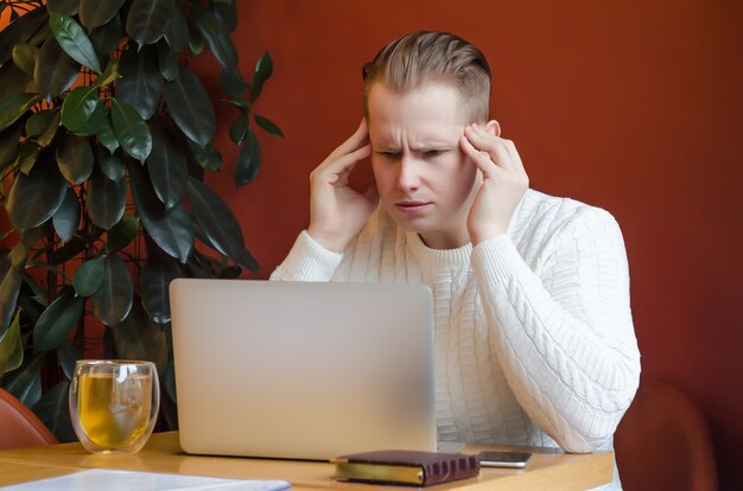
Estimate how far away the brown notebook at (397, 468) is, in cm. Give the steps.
Edge pixels: (333, 463), (480, 469)
Real span parallel to the image plane ~ 14.9 cm
Span in the image = sqrt((480 - 333)**2 + (469 - 463)**2) = 147 px
Focal length ~ 1860 px
Distance = focal length * real span / span in the image = 1860 * 14.9 / 147 = 188.5 cm
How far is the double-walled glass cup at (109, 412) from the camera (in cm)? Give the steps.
Edge pixels: (114, 360), (114, 452)
Real span parallel to the image plane ~ 10.4 cm
Span in the image = 452 - 360 = 92 px
Distance = focal length * real span / span in the image = 1860 * 10.4 / 92 = 210.3 cm
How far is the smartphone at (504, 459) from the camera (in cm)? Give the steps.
Edge pixels: (477, 457), (530, 458)
Real span parallel to the image plane ~ 5.9 cm
Span in the image = sqrt((530 - 477)**2 + (458 - 457)**2) = 53 px
Distance = focal length * real span / span in the image = 1860 * 5.9 / 53 = 207.1 cm
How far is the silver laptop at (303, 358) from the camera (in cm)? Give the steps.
Edge pixels: (174, 367), (433, 373)
Real span parallel to the image plane ~ 28.5 cm
Span in the image = sqrt((433 - 174)**2 + (373 - 367)**2) = 259 px
Distance = focal length * real span / span in the image = 1860 * 28.5 / 259 = 204.7 cm
